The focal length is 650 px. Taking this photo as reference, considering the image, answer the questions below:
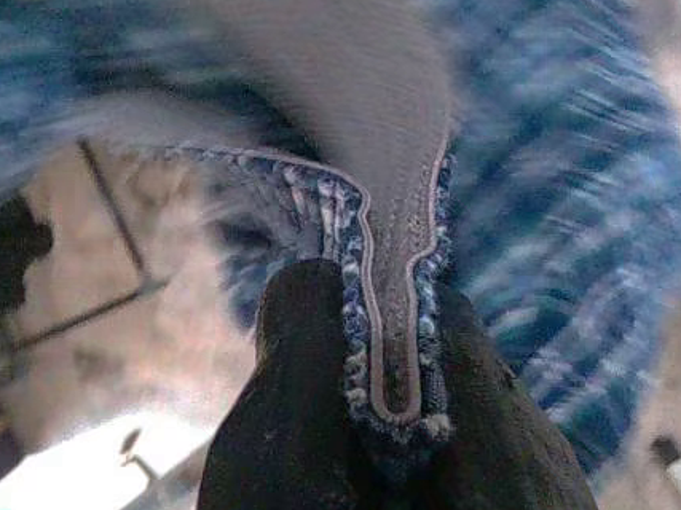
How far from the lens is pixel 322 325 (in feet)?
0.229

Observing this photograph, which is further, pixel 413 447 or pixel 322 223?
pixel 322 223

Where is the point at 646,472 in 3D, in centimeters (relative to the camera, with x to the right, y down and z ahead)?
(38.3, 27.3, 81.4)

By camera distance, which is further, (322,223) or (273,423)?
(322,223)

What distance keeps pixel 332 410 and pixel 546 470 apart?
0.020 m

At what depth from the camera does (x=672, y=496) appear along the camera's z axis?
803 mm

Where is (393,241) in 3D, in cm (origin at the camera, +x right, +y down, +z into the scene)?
(0.6, -0.2, 8.1)

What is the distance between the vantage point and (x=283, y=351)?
0.221ft

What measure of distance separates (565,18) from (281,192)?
0.425ft

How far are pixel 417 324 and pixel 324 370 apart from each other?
0.037 ft

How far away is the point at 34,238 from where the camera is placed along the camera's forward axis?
77.5 centimetres

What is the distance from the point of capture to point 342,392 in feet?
0.205

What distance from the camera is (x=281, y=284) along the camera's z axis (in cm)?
7.8

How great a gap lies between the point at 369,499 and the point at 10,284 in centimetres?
81.0

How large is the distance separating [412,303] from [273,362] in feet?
0.054

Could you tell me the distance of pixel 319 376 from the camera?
0.209ft

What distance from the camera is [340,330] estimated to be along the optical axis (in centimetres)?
6.9

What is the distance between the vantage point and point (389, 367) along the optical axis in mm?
64

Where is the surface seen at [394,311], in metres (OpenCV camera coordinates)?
(0.006, 0.006, 0.070)
